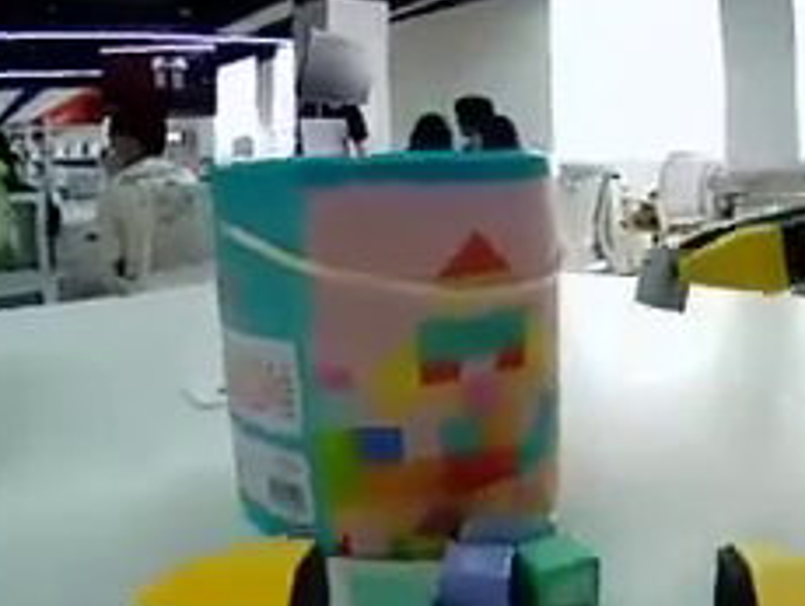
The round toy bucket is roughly 6.7 inches across.
